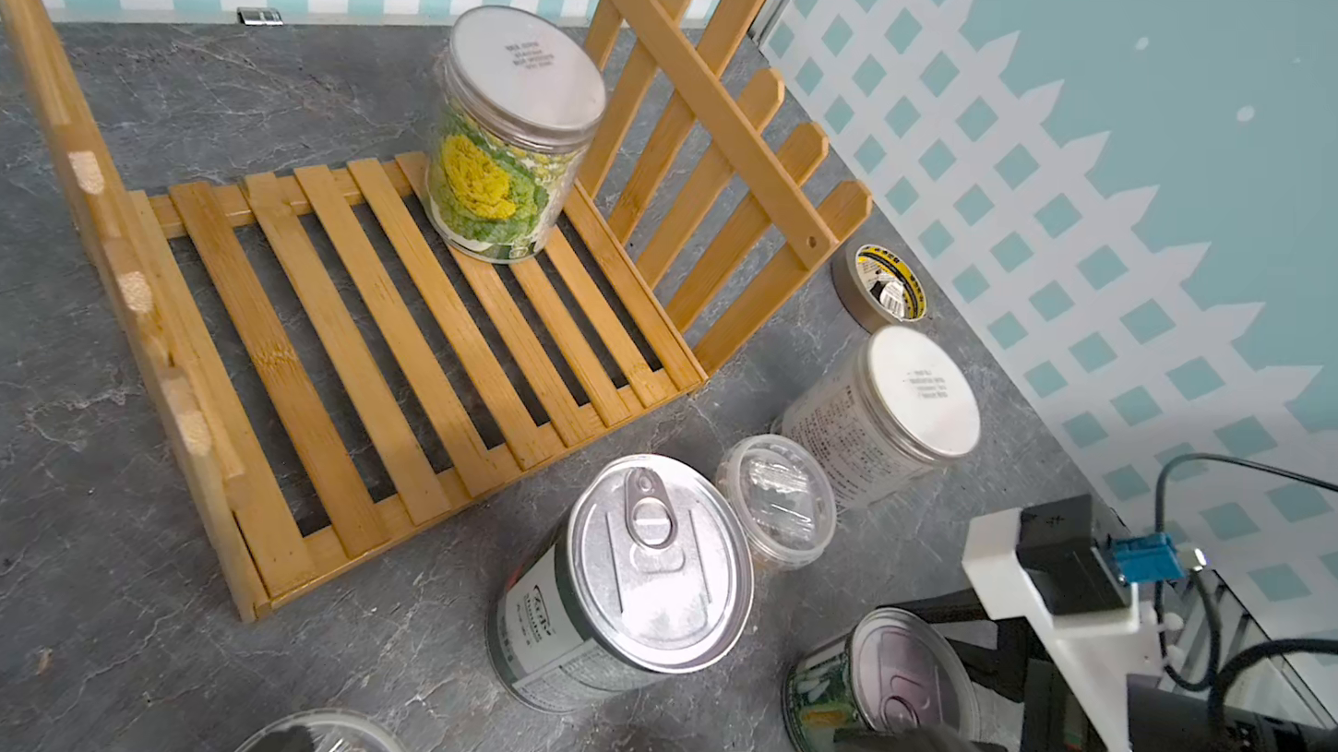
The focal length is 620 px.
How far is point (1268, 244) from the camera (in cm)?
49.3
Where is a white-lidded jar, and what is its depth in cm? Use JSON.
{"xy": [886, 423], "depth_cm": 35.0}
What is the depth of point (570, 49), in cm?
34.0
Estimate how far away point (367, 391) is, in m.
0.312
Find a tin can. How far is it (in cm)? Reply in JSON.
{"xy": [886, 680], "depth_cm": 30.8}
